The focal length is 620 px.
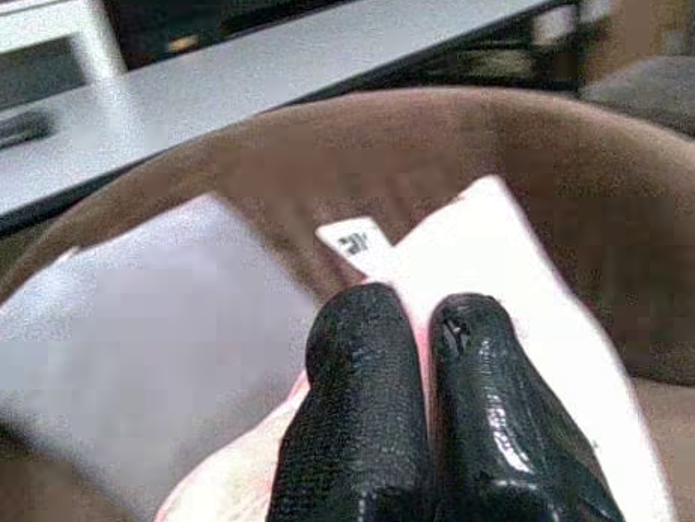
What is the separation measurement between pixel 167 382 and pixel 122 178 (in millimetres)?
348

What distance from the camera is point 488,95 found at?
30.99 inches

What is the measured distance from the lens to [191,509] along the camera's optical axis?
10.7cm

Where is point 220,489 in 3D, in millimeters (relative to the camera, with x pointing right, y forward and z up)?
(-22, 107, -40)

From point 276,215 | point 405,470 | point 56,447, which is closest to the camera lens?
point 405,470

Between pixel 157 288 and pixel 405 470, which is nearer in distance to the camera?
pixel 405 470

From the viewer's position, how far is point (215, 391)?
43.5 cm

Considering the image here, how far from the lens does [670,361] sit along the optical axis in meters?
0.701

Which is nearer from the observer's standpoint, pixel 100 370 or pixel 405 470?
pixel 405 470

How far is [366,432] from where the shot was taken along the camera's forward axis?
0.207ft

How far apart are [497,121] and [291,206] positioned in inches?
11.03

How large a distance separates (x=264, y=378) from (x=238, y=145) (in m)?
0.348

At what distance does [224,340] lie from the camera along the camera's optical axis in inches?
18.15

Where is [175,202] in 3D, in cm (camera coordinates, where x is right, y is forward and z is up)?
(-18.3, 66.1, 6.2)

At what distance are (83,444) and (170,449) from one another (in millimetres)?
54

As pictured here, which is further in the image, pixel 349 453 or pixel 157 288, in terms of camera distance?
pixel 157 288

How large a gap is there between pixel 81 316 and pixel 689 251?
1.963ft

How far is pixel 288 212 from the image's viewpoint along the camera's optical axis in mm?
692

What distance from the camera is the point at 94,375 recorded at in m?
0.417

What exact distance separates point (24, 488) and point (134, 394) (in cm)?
11.9

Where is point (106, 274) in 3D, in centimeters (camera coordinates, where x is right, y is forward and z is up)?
(-17.9, 46.3, -1.0)

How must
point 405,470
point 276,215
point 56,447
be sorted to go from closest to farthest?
point 405,470
point 56,447
point 276,215

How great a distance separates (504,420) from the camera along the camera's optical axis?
6.4 cm
